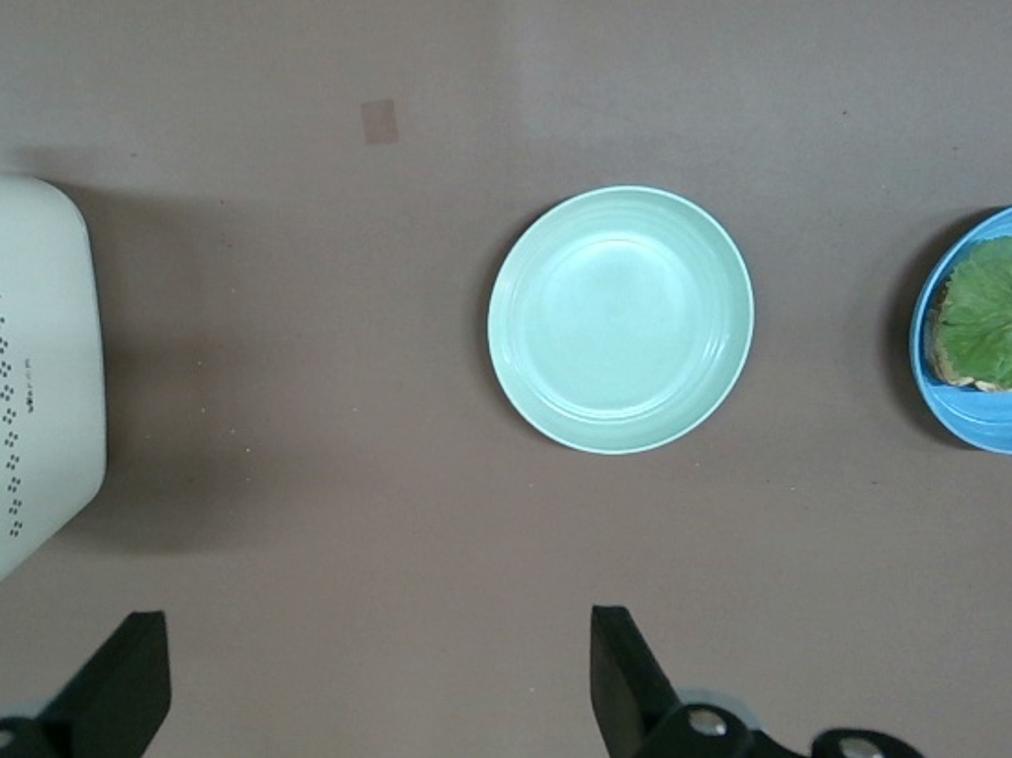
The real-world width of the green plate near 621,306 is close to 8 inches.
